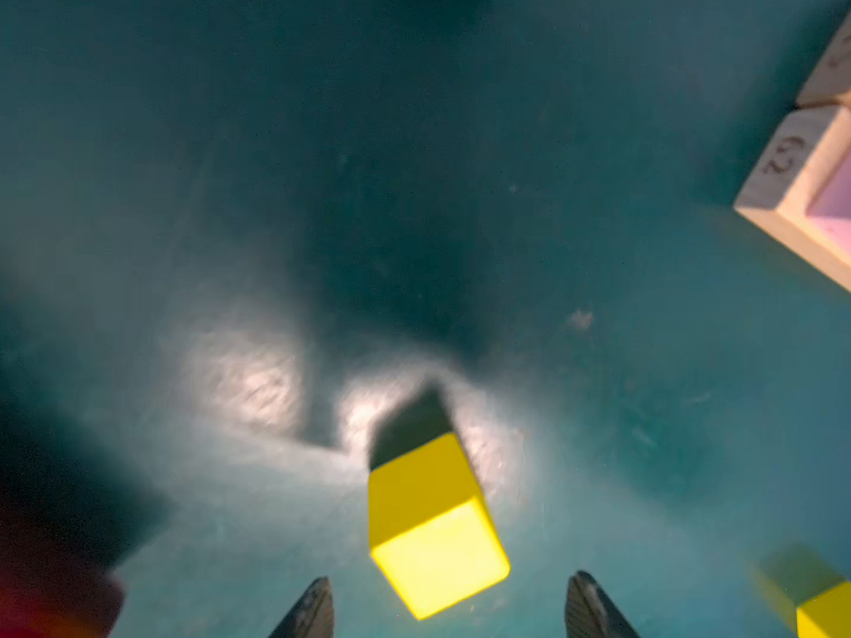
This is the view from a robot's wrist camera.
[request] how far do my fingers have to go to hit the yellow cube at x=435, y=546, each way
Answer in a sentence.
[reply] Measured from the fingertips in the gripper frame, the yellow cube at x=435, y=546 lies 0.3 centimeters to the left, 0.2 centimeters up and 1.3 centimeters forward.
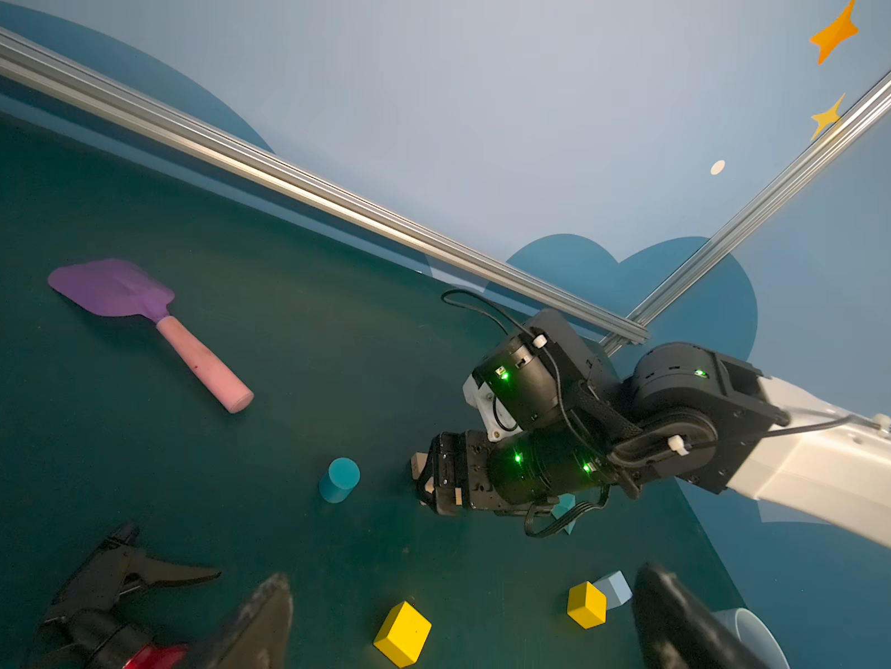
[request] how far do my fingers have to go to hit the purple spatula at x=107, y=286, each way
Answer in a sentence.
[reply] Measured from the fingertips in the gripper frame, the purple spatula at x=107, y=286 lies 30.7 centimeters to the left, 0.3 centimeters up and 26.9 centimeters forward.
